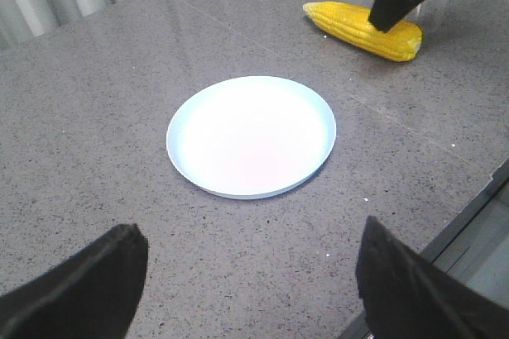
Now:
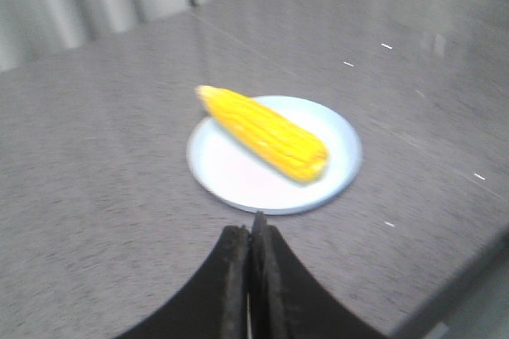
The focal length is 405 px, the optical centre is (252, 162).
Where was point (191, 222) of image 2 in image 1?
[170, 212]
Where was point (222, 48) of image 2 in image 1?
[195, 26]
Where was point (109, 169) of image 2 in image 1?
[85, 163]
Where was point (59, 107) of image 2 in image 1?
[31, 100]
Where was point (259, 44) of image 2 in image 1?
[233, 20]
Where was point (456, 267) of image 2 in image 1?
[431, 241]
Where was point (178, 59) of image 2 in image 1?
[151, 42]
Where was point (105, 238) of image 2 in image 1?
[85, 234]
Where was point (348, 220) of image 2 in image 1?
[326, 200]
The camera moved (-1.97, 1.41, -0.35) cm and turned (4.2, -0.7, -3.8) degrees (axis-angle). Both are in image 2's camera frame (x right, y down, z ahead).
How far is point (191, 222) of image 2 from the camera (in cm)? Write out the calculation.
Match in image 1: (170, 212)
Lens distortion: small
Without the rotation = (170, 212) rotated by (-4.2, 0.7, 3.8) degrees = (170, 237)
Shift in x = 170 − 191 = -21 px
Pixels from centre = 170 − 252 = -82 px
Depth = (focal length × move right − pixels from centre × move ahead) / shift = (405 × (-1.97) − (-82) × (-0.35)) / (-21) = (-797.85 − 28.7) / (-21) = -826.55 / (-21) = 39.4 cm
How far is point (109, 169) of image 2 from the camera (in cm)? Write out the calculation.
Match in image 1: (85, 163)
Lens distortion: small
Without the rotation = (85, 163) rotated by (-4.2, 0.7, 3.8) degrees = (90, 182)
Shift in x = 90 − 109 = -19 px
Pixels from centre = 90 − 252 = -162 px
Depth = (focal length × move right − pixels from centre × move ahead) / shift = (405 × (-1.97) − (-162) × (-0.35)) / (-19) = (-797.85 − 56.7) / (-19) = -854.55 / (-19) = 45.0 cm
